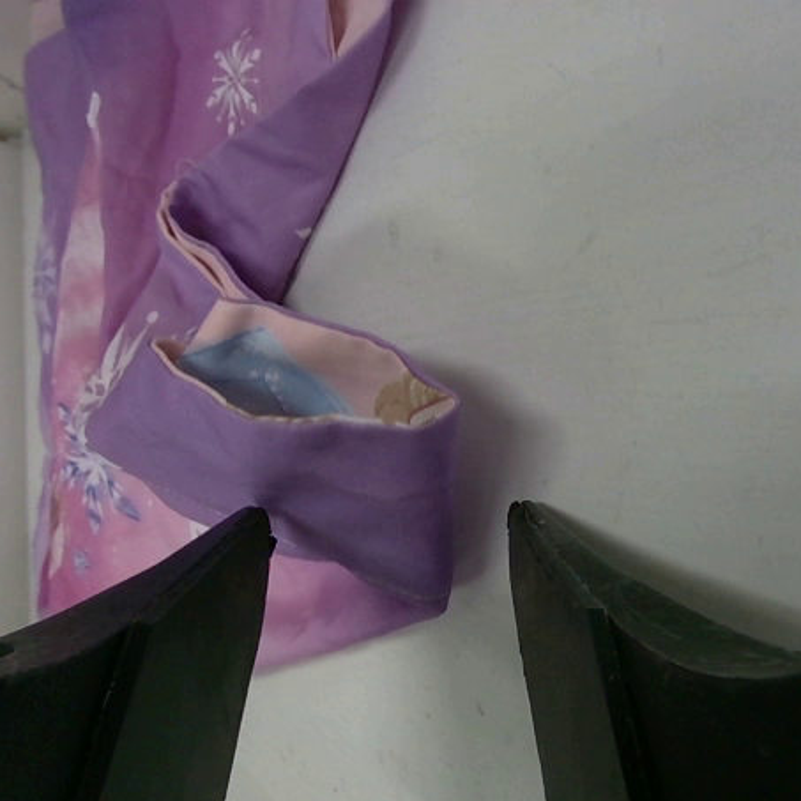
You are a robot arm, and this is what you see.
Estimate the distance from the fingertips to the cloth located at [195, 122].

My estimate: 188mm.

